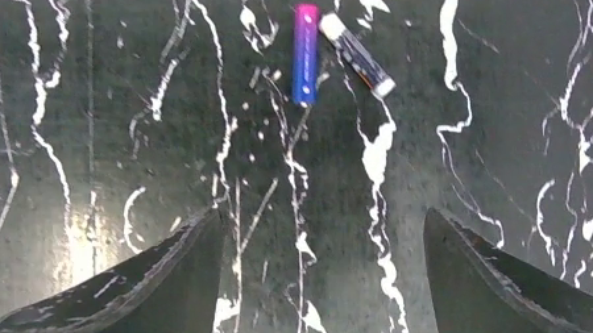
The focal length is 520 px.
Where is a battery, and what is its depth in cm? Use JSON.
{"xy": [351, 51], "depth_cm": 23.0}
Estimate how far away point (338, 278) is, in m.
0.236
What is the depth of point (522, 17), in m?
0.245
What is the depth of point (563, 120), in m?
0.248
